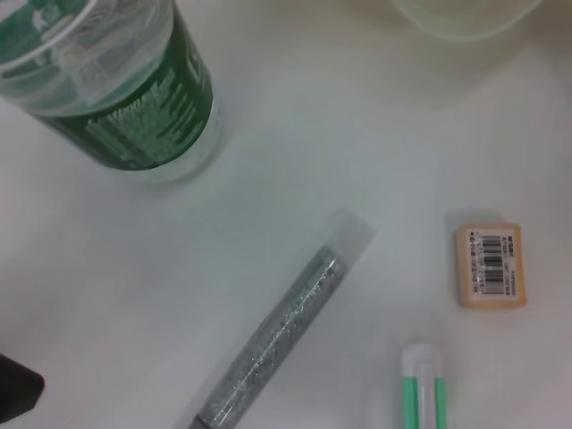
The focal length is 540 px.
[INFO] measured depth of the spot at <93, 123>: 160 mm.
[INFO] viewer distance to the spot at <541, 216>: 218 mm.
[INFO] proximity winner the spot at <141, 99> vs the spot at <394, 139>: The spot at <141, 99>.
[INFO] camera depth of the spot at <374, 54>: 238 mm.
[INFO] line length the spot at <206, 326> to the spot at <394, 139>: 110 mm.
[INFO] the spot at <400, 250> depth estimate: 219 mm.
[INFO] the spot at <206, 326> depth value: 218 mm.
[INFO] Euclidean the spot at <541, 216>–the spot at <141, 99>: 159 mm.
